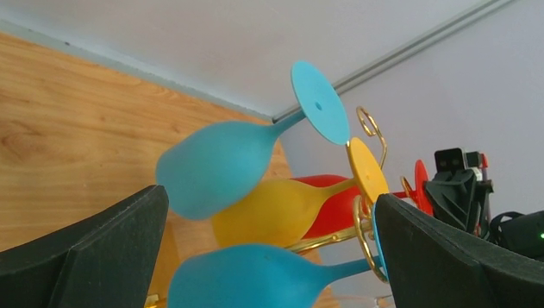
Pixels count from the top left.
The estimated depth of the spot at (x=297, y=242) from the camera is 38.2 centimeters.
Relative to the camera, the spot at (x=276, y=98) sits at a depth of 97.0 centimeters.
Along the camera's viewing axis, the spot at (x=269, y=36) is 71.1 centimeters out.
